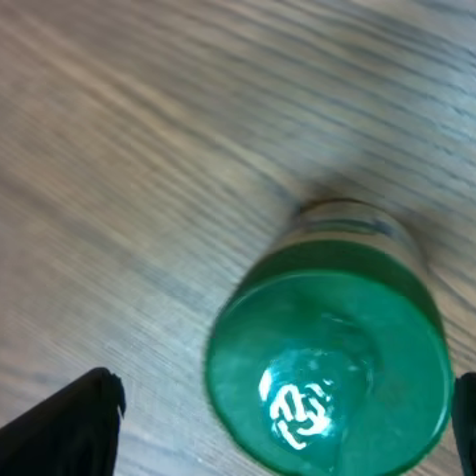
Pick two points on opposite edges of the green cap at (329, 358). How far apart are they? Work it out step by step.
Real size ~ 5.9 cm
Edge pixels: (206, 358), (447, 358)
Apparent size = 447 - 206 = 241 px
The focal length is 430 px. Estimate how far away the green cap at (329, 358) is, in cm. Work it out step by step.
Distance from the camera = focal length * real size / apparent size = 430 * 5.9 / 241 = 10.5 cm
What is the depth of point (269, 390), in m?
0.10
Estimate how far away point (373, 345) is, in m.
0.10
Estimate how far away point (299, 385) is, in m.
0.10
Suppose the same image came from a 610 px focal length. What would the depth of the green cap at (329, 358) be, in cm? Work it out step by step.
Distance from the camera = focal length * real size / apparent size = 610 * 5.9 / 241 = 14.9 cm
